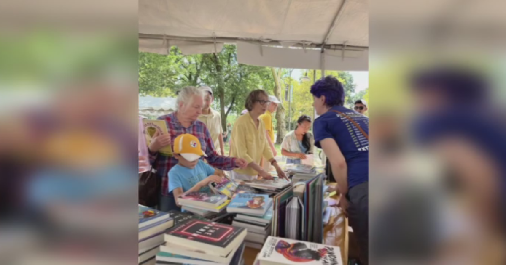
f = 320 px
1. Please estimate the real-world length of the book with yellow cover seen at (x=155, y=131), taking its longest visible dimension.
A. 0.4 ft
B. 0.9 ft
C. 1.7 ft
B.
2. Along its longest axis, how long is the paperback book seen at (x=202, y=200)?
A. 8.3 ft
B. 0.8 ft
C. 1.7 ft
D. 3.8 ft
B.
3. Which one's further back, the book with yellow cover seen at (x=155, y=131) or the paperback book seen at (x=202, y=200)?
A. the book with yellow cover
B. the paperback book
A.
4. From where this photo was taken, how far away is the book with blue cover seen at (x=250, y=204)?
A. 5.1 ft
B. 15.7 ft
C. 8.9 ft
A.
5. Measure how far the book with blue cover seen at (x=250, y=204) and the paperback book seen at (x=202, y=200) are from each other.
A. 0.8 ft
B. 0.4 ft
A.
6. what length is the book with blue cover seen at (x=250, y=204)
A. 0.7 ft
B. 1.1 ft
C. 0.5 ft
A.
